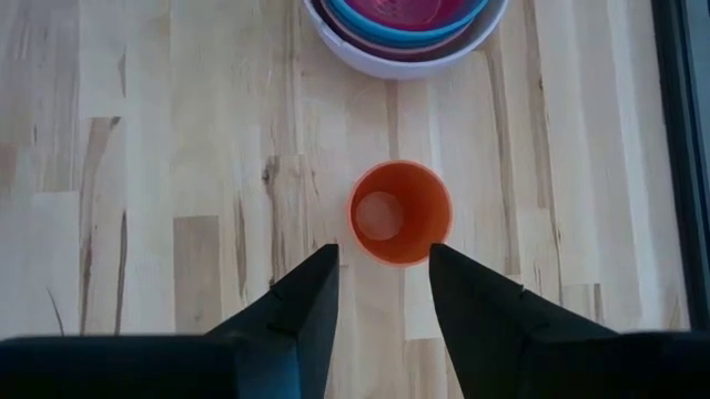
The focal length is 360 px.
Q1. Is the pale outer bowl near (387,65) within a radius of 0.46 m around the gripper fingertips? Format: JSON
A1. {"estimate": true}

